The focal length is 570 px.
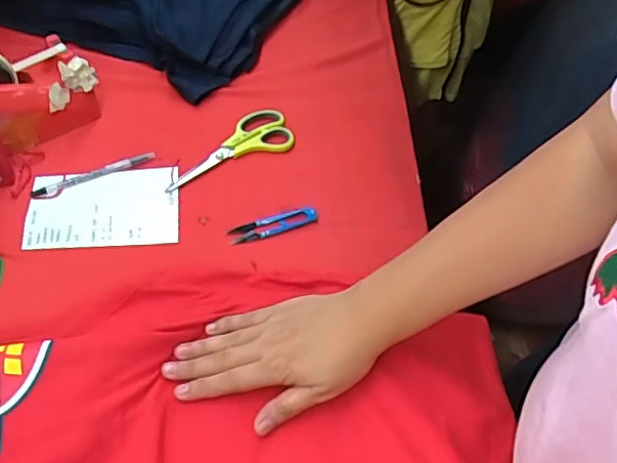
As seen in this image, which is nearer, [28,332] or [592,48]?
[28,332]

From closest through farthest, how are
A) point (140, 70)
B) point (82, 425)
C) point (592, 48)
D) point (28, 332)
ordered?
1. point (82, 425)
2. point (28, 332)
3. point (140, 70)
4. point (592, 48)

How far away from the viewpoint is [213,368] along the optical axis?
505 millimetres

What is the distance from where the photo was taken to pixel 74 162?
27.90 inches

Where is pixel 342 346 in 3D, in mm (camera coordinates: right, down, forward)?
(27, 96, 483)

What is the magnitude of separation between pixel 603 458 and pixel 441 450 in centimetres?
19.5

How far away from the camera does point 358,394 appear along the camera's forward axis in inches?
19.75

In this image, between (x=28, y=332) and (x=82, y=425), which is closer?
(x=82, y=425)

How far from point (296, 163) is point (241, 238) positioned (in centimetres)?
13.6

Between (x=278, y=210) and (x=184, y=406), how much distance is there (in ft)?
0.817

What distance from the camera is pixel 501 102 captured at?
5.127 ft

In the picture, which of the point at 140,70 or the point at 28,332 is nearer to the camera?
the point at 28,332

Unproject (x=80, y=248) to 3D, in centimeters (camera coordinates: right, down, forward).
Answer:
(-24.7, 1.8, 60.0)

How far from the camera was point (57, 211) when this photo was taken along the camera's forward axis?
0.619m

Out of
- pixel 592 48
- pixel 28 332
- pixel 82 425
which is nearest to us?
pixel 82 425

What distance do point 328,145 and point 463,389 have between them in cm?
35.1

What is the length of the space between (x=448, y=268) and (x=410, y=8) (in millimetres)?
779

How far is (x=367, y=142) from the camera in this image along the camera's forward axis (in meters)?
0.749

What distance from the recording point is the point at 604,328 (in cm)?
28.7

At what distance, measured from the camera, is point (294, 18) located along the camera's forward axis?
2.905 feet

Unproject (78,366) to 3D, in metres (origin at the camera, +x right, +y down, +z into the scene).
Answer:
(-0.198, 0.115, 0.477)

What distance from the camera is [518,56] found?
1501mm

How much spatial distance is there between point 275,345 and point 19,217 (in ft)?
1.102
